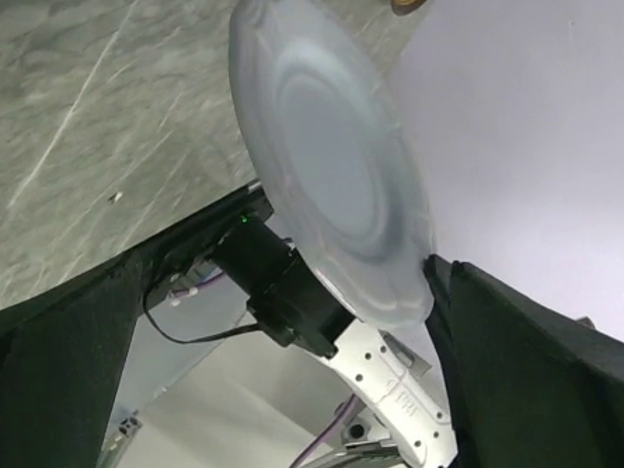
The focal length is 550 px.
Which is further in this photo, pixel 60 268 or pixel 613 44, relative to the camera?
pixel 613 44

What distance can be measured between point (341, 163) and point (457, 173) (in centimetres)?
52.3

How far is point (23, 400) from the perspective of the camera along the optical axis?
0.301 feet

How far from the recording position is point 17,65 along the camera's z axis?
0.204 meters

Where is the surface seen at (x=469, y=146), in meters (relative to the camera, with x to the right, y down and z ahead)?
(0.199, -0.111, 0.690)

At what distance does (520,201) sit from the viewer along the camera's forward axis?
0.691m

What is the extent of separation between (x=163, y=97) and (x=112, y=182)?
62mm

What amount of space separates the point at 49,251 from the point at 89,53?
0.140 meters

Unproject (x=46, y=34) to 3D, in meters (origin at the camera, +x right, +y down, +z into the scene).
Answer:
(-0.101, -0.076, 0.205)

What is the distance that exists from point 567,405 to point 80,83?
0.232 metres

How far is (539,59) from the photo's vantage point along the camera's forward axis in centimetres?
60.3

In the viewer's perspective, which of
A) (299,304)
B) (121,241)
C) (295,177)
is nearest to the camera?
(295,177)

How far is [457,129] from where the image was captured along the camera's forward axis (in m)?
0.686

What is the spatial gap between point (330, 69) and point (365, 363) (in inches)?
13.50

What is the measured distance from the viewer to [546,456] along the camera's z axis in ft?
0.284

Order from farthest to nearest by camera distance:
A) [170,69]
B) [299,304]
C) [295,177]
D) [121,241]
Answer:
[299,304]
[121,241]
[170,69]
[295,177]

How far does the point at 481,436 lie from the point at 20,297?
303mm

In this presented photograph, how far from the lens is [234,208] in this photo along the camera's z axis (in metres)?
0.518

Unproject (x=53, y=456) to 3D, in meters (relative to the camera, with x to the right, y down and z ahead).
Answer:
(-0.048, 0.041, 0.103)

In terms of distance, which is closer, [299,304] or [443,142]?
[299,304]

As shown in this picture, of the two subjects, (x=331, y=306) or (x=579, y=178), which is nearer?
(x=331, y=306)

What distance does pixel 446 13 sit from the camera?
2.039 feet

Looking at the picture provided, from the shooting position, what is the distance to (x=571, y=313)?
28.31 inches
